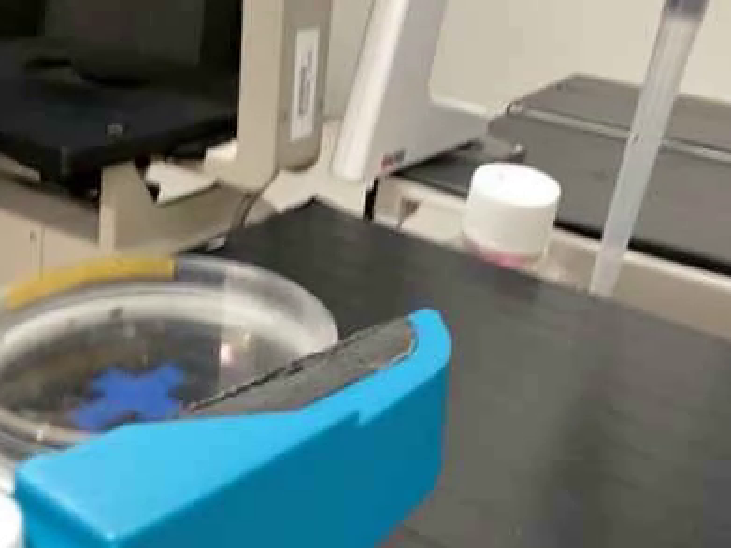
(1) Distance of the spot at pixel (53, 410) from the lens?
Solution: 22.7 cm
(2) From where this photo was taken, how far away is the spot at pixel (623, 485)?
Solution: 24.2 cm
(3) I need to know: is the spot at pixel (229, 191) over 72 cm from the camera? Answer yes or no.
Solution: no
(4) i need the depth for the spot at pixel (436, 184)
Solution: 47.8 cm
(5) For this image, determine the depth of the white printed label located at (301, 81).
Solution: 41.9 cm
